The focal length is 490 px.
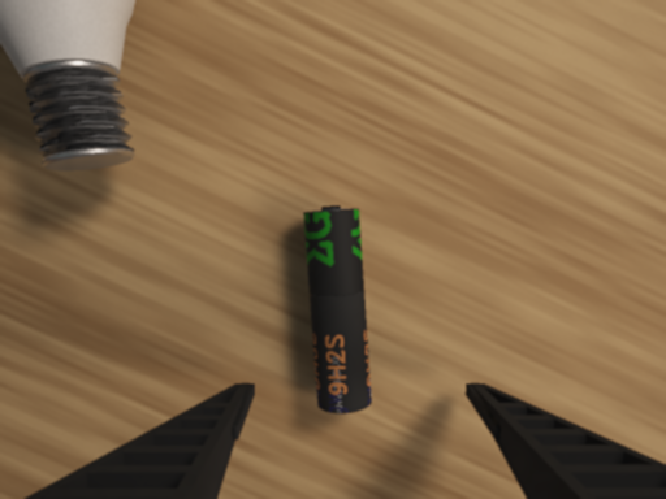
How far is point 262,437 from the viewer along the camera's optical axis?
0.577ft

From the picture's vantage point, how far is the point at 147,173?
6.65 inches

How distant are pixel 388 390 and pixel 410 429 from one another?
1.6 cm

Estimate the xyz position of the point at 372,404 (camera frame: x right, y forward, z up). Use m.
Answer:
(0.014, 0.175, -0.055)

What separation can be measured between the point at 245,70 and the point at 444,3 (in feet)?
0.231

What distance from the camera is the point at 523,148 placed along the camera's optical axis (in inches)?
6.67

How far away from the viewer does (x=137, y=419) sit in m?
0.175

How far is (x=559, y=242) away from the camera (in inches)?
6.76

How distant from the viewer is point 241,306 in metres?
0.172

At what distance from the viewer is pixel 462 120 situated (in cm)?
16.9

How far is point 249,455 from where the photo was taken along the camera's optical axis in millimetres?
176

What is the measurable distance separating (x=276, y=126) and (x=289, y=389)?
9.2 centimetres

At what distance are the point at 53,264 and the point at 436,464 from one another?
0.498 feet

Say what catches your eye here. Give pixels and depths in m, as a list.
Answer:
- battery (337, 308): 0.154 m
- bulb (72, 77): 0.134 m

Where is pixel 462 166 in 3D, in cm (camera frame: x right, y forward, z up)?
(4.4, 17.0, 2.8)
